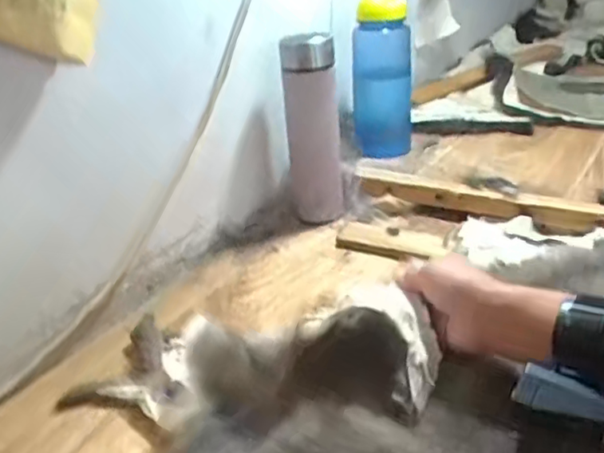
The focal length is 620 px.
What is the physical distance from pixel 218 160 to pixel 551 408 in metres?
0.51

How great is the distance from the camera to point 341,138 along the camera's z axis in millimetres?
800

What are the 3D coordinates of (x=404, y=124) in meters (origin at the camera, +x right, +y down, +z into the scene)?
(0.141, -0.142, 0.853)

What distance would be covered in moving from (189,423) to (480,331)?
0.720 feet

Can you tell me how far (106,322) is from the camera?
24.48 inches

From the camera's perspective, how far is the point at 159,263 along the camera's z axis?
66.6 cm

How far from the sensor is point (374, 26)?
0.78 metres

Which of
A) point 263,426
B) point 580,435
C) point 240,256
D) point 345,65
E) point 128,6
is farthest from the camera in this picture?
point 345,65

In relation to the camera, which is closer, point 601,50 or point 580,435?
point 580,435

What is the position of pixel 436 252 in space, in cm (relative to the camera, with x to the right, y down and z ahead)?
(14.4, 2.8, 66.1)

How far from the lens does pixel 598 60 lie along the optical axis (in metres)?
1.20

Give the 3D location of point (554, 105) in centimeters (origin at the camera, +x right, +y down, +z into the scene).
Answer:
(38.4, -18.4, 93.7)

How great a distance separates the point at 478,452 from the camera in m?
0.39

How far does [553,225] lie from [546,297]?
291mm

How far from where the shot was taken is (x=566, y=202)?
0.66 metres

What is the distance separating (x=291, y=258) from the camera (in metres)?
0.69

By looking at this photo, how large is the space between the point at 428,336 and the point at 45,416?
320 millimetres

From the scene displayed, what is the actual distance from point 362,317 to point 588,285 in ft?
0.68

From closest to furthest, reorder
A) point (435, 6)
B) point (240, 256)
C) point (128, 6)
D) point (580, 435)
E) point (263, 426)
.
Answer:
point (580, 435) → point (263, 426) → point (128, 6) → point (240, 256) → point (435, 6)

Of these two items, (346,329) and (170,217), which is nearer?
(346,329)

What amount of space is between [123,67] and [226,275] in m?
0.25

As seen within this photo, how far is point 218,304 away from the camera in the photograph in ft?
2.06

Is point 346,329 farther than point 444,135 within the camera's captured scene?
No
